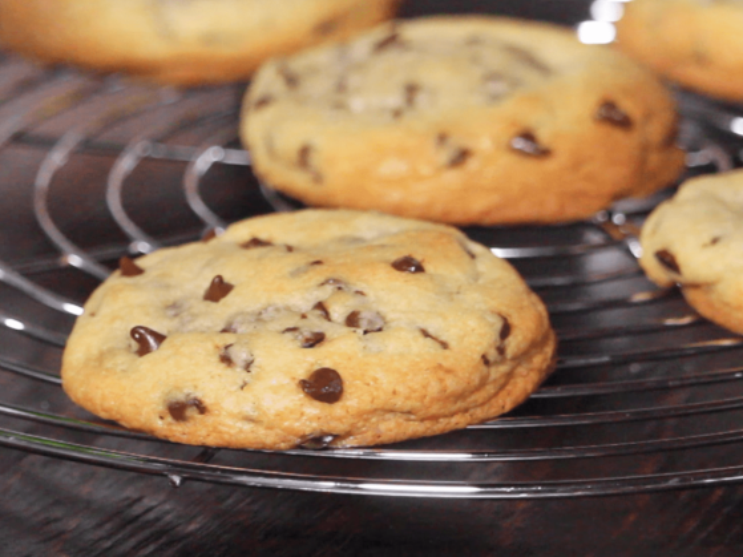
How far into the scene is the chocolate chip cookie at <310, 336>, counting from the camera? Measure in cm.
About 36.7 centimeters
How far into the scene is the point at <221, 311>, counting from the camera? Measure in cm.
About 38.3 centimeters
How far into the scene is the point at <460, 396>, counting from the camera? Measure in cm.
About 36.6 centimeters
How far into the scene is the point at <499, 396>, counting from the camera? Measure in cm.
About 37.4 centimeters
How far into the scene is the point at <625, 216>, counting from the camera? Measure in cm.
About 47.7 centimeters
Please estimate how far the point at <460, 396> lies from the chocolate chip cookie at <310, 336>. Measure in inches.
About 1.1 inches
